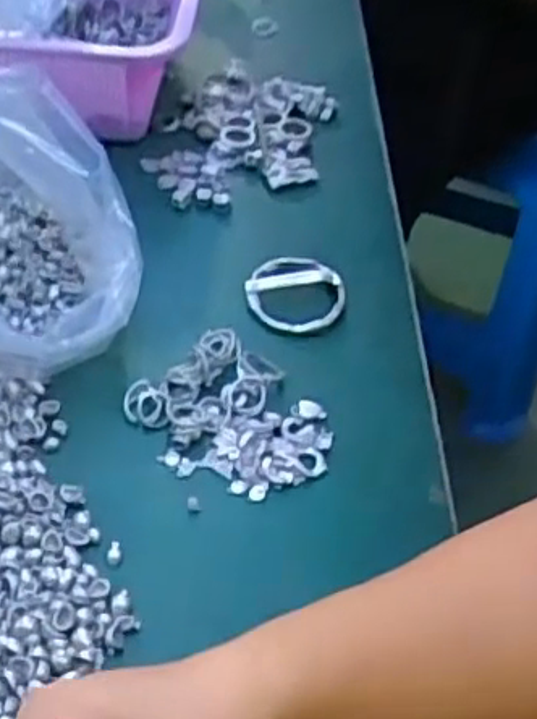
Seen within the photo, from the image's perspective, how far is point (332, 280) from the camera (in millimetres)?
568

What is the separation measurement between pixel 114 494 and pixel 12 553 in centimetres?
6.2

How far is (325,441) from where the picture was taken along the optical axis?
0.488m

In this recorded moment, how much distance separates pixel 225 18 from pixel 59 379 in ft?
1.287

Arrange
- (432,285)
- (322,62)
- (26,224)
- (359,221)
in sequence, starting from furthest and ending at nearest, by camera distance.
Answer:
(432,285) > (322,62) > (359,221) > (26,224)

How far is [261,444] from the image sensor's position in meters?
0.480

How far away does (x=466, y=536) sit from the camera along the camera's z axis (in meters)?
0.373

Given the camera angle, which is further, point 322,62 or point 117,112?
point 322,62

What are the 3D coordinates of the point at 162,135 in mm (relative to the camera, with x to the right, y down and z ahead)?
(-76, -152, 678)

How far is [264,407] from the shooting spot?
19.66 inches

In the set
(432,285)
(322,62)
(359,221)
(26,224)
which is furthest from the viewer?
(432,285)

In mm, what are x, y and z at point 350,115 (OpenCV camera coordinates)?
(57, -168, 703)

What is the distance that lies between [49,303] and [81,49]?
0.174 metres

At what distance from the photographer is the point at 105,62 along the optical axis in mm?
610

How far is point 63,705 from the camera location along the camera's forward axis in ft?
0.896

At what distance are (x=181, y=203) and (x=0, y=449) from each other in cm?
23.8

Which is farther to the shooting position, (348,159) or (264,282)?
(348,159)

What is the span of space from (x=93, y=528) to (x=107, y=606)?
0.047m

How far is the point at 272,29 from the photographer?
2.542 feet

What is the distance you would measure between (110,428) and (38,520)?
78 mm

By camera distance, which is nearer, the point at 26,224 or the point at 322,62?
the point at 26,224

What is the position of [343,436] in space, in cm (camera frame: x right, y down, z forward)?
(4.0, 4.2, 49.3)

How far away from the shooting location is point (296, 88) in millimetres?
709
